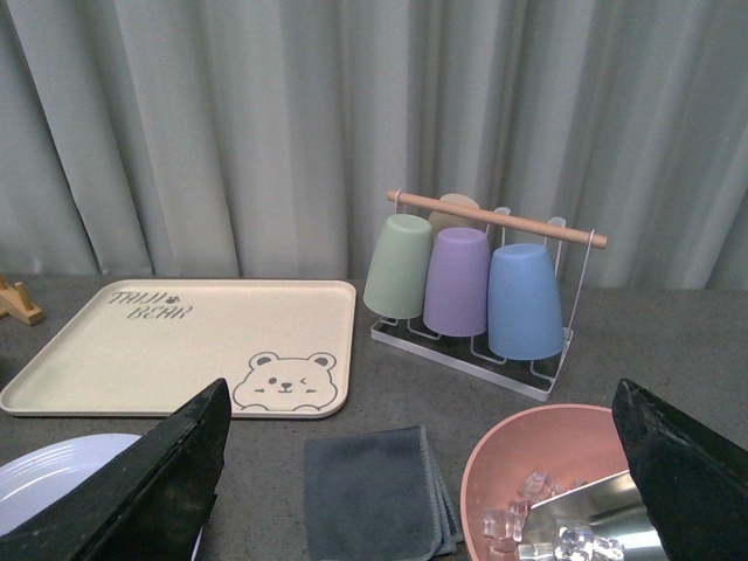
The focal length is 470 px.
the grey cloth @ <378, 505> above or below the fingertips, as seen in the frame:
below
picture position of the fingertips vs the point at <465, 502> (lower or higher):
higher
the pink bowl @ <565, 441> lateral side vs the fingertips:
right
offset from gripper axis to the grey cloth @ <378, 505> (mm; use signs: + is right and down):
[-6, +289]
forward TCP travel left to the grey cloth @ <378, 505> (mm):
172
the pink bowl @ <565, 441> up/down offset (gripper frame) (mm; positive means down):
+231
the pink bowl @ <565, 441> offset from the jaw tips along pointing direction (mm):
190
